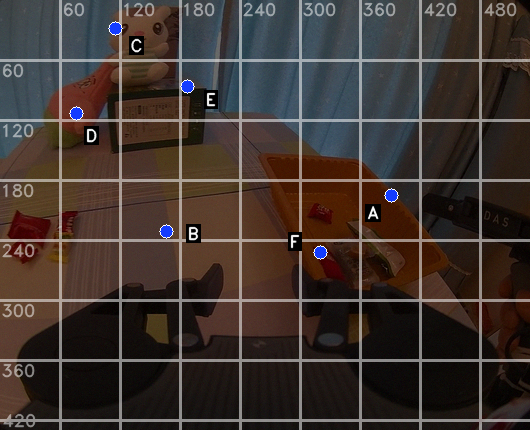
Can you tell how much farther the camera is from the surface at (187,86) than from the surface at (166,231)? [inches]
5.3 inches.
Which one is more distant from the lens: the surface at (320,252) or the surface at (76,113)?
The surface at (76,113).
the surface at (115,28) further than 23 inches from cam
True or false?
False.
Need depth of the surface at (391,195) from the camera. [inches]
14.8 inches.
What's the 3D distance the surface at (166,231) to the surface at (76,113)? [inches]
13.9 inches.
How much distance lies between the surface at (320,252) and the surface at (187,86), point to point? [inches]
16.3 inches.
